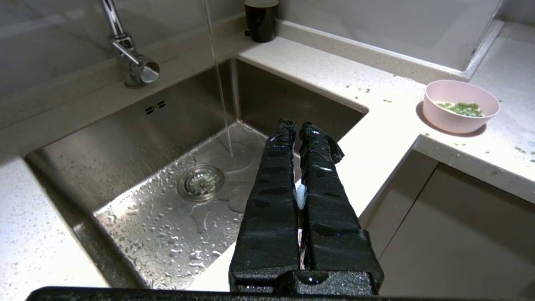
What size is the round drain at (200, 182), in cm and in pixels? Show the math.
Real span ≈ 11.4 cm
Edges: (178, 182), (223, 182)
Span in pixels = 223 − 178 = 45 px
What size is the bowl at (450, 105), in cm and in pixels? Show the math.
Real span ≈ 12.1 cm
Edges: (423, 100), (495, 114)
Span in pixels = √((495 − 423)² + (114 − 100)²) = 73 px
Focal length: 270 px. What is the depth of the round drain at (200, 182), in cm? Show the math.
Depth = focal length × real span / span in pixels = 270 × 11.4 / 45 = 68.4 cm
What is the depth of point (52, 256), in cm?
33.4
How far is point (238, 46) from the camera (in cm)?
74.8
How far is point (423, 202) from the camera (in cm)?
57.0
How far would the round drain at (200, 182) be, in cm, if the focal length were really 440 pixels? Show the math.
Depth = focal length × real span / span in pixels = 440 × 11.4 / 45 = 111.5 cm
